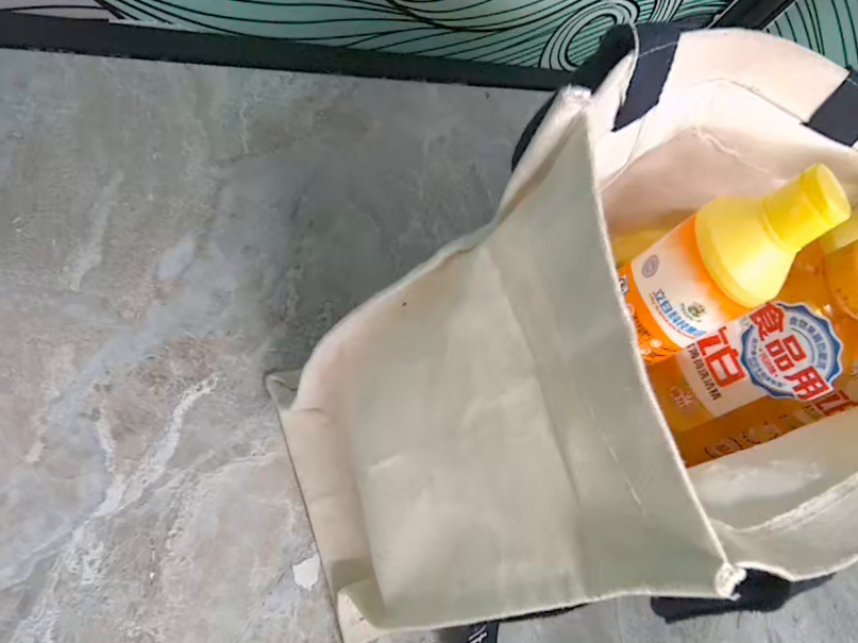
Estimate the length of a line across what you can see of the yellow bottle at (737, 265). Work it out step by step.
True span: about 5.3 cm
Endpoints: (705, 207), (760, 305)
Span in pixels = sqrt((760 - 705)^2 + (305 - 207)^2) = 112 px
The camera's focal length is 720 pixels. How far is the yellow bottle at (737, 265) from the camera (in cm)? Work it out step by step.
Depth = focal length * true span / span in pixels = 720 * 5.3 / 112 = 34.1 cm
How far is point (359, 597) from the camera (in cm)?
36.5
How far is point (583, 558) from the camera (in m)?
0.247
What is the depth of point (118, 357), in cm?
37.3
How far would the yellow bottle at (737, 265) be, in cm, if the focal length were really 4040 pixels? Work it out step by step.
Depth = focal length * true span / span in pixels = 4040 * 5.3 / 112 = 191.2 cm
